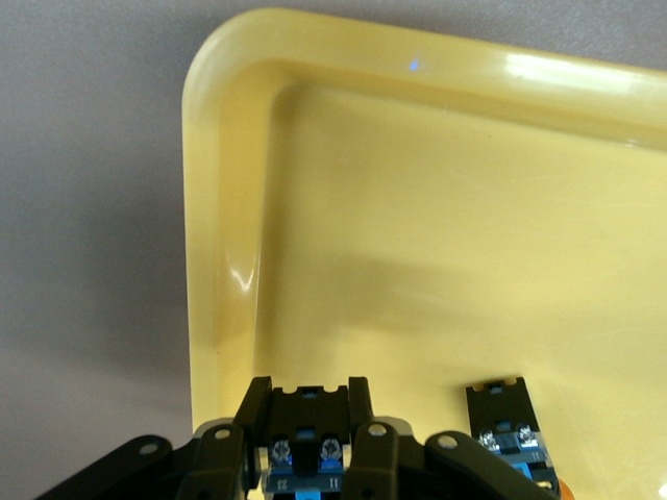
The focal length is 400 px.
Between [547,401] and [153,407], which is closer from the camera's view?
[547,401]

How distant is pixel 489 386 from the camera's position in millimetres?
205

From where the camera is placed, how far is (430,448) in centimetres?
10.7

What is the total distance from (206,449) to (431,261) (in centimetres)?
11.9

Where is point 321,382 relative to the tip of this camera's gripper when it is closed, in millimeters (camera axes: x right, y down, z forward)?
(3, 15, 67)

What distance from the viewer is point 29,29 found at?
6.72 inches

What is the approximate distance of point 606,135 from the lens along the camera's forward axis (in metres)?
0.146

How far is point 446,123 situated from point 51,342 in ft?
0.900

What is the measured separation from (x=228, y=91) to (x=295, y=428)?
0.379 ft

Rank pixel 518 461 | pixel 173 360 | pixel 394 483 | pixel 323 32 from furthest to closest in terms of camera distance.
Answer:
pixel 173 360 > pixel 518 461 > pixel 323 32 > pixel 394 483

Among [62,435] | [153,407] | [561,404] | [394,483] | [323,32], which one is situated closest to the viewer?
[394,483]

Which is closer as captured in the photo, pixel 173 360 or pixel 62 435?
pixel 173 360

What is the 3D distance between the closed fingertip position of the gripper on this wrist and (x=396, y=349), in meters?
0.063

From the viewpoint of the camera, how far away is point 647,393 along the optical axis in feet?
0.630

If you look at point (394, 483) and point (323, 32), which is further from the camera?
point (323, 32)

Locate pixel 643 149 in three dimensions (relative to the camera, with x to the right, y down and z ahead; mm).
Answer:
(113, -38, 147)

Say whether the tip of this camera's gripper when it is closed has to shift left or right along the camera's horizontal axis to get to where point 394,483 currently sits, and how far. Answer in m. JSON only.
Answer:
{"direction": "right", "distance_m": 0.024}

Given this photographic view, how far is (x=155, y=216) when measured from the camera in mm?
201

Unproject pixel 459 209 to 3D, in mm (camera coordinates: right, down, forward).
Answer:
(52, -18, 171)

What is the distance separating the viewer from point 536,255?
173 mm

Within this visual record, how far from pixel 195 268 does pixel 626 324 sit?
0.193 metres

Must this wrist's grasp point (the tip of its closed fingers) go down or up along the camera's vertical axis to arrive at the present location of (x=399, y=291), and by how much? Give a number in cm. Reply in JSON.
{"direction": "up", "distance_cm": 4.1}

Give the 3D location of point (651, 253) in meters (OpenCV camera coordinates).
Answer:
(0.129, 0.001, 0.163)

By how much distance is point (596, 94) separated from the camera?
126 millimetres

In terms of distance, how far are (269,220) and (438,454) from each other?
0.124 metres

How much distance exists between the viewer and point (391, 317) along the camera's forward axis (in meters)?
0.202

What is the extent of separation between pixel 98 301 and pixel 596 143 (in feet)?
0.860
